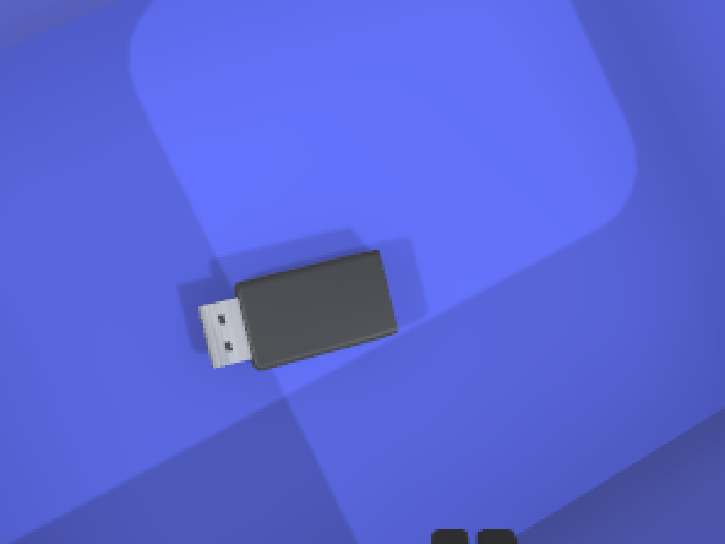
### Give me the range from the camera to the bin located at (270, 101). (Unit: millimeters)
239 millimeters

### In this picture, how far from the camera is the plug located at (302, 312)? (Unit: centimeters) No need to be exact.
23 centimeters

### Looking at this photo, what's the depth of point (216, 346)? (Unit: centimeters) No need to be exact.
23 centimeters

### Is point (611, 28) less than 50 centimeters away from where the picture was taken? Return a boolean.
true

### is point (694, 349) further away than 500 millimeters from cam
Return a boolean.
false

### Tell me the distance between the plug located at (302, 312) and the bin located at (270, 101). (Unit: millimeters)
50 millimeters

